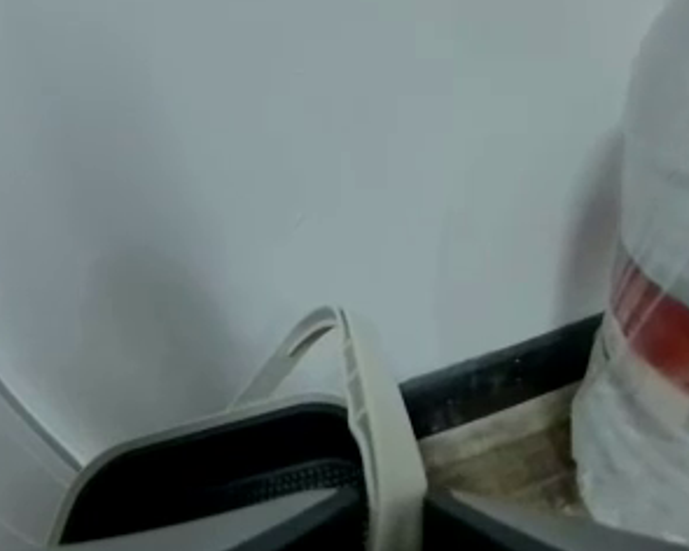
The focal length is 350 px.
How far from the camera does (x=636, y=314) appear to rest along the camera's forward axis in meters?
0.198

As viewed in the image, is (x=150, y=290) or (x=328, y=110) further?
(x=150, y=290)

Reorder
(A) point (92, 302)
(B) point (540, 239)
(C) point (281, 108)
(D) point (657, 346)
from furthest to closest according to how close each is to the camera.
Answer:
(B) point (540, 239) → (A) point (92, 302) → (C) point (281, 108) → (D) point (657, 346)

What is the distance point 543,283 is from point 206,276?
0.337 meters

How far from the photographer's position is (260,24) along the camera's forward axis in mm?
218

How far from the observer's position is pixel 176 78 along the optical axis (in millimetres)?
226

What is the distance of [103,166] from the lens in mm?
243

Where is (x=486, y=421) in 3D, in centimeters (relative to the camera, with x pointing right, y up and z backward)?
(18.4, -18.9, -40.8)

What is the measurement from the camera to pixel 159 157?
0.248m

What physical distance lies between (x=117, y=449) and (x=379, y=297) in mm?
278

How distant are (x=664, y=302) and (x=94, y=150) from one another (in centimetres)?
40.5

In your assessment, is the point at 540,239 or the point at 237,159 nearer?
the point at 237,159

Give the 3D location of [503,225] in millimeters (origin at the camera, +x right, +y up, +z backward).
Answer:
(148, 50, -312)

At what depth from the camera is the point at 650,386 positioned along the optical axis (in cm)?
18.4

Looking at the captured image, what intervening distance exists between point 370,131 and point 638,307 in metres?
0.233

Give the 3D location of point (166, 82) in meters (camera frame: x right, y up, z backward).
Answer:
(-0.125, 0.136, -0.226)

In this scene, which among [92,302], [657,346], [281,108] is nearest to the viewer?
[657,346]

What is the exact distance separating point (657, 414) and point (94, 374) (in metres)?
0.497

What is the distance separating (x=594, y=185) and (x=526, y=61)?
5.67 inches

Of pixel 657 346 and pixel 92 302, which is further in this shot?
pixel 92 302

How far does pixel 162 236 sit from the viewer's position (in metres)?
0.275

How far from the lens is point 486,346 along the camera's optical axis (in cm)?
37.7

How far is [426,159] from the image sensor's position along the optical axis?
0.277 m
